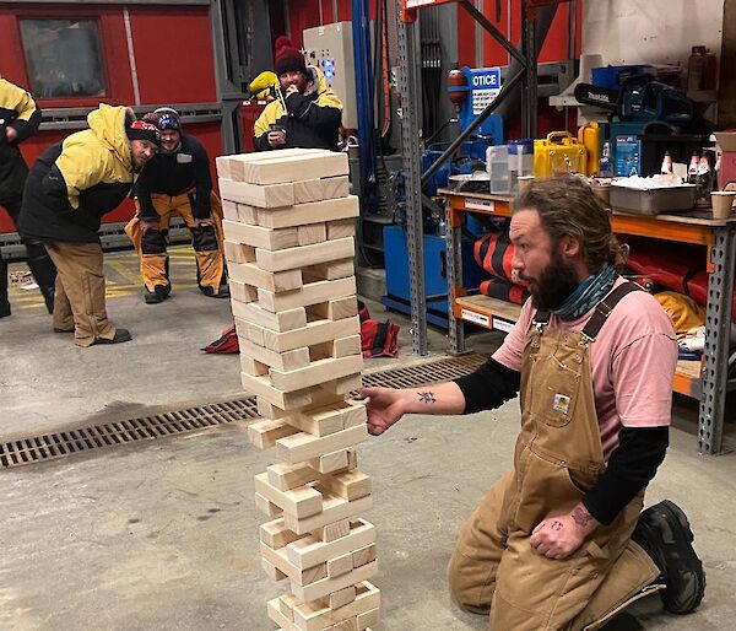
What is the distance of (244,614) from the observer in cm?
244

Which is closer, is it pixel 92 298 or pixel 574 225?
pixel 574 225

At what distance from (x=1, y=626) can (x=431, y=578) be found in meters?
1.33

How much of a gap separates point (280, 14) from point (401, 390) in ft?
28.3

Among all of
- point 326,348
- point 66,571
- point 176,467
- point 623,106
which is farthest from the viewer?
point 623,106

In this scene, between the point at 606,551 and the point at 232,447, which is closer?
the point at 606,551

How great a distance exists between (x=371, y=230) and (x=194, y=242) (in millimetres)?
1438

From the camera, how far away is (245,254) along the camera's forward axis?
6.35ft

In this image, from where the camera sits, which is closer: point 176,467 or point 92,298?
point 176,467

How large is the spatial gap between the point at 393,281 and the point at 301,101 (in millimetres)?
1428

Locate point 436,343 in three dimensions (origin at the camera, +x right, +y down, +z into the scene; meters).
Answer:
(0.43, 0.17, 5.05)

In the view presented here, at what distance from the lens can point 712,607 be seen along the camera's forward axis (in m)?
2.35

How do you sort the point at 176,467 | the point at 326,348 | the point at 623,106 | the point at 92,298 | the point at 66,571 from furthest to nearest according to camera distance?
the point at 92,298 > the point at 623,106 > the point at 176,467 > the point at 66,571 > the point at 326,348

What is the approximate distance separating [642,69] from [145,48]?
6.20m

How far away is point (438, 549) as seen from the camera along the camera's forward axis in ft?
8.97

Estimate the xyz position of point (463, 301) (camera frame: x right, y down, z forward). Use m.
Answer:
(0.55, -0.08, 4.63)

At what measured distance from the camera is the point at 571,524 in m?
2.05

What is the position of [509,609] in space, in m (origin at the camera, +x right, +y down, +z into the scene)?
(0.38, 0.78, 2.13)

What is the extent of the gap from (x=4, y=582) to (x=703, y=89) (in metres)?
3.98

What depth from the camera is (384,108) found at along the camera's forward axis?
6.70 meters

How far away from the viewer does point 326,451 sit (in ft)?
6.37

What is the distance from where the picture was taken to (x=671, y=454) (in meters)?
3.34

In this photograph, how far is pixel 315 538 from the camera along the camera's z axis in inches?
79.3
